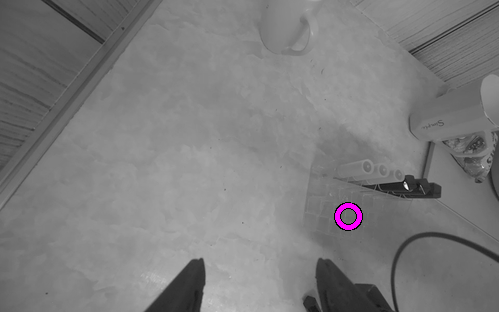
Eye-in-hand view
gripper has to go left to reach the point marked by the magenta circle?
Nope.
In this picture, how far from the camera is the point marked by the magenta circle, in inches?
11.9 in.
